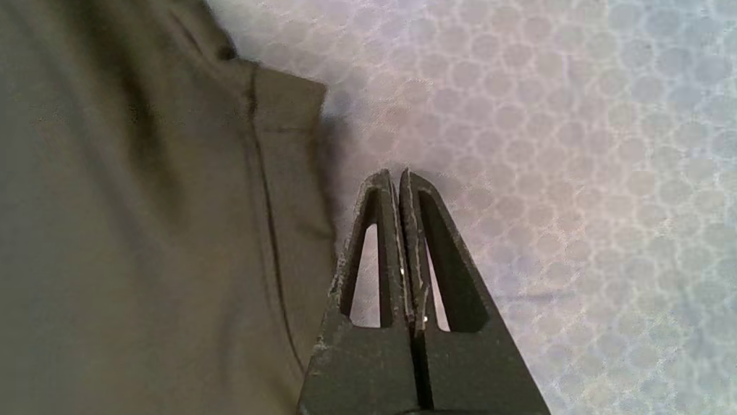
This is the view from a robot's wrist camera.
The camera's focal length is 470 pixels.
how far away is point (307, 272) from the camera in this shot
Approximately 14.3 cm.
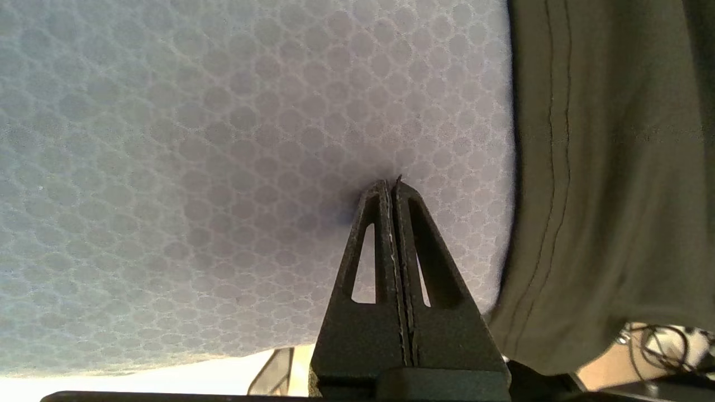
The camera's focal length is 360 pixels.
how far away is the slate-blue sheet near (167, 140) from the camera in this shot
Approximately 10.9 cm.
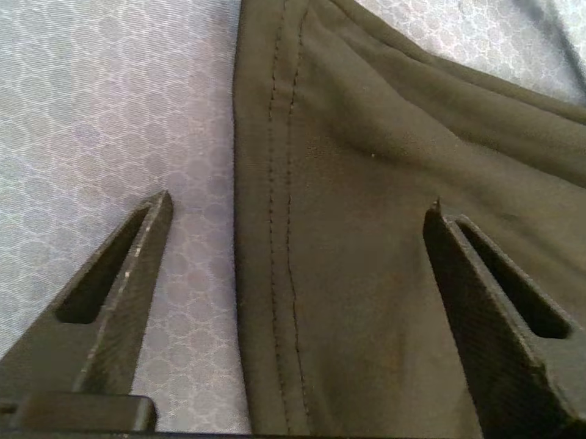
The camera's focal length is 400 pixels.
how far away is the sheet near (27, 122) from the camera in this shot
Approximately 9.7 cm.
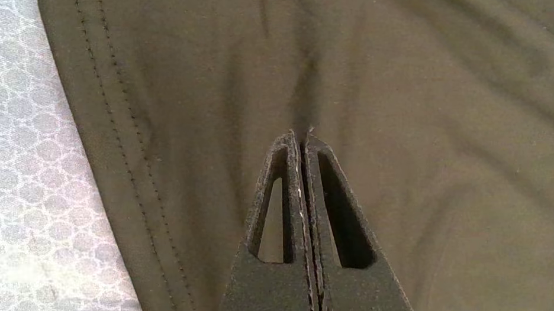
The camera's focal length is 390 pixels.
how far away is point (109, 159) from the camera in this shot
Approximately 13.3 cm.
